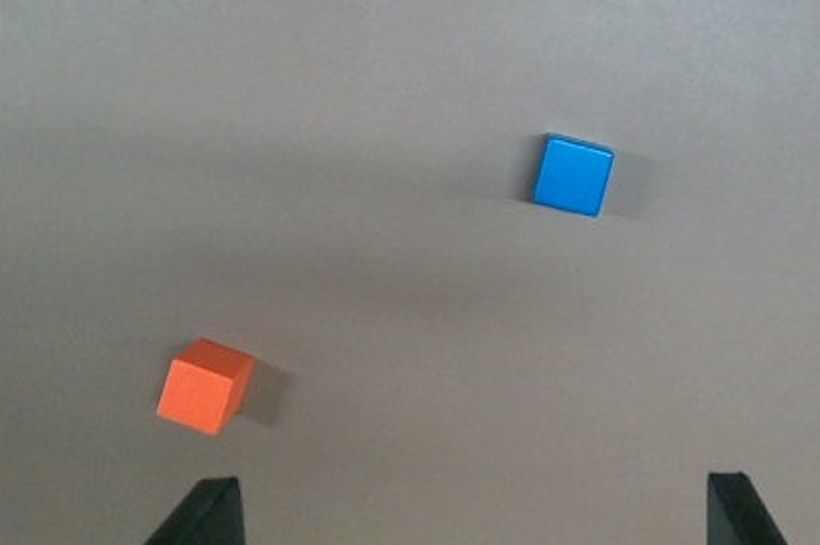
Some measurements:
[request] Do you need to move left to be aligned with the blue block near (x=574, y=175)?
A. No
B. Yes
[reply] A.
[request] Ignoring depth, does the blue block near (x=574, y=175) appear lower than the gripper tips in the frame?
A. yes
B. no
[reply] B.
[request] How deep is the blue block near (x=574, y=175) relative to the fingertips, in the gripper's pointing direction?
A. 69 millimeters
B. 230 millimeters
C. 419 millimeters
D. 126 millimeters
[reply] C.
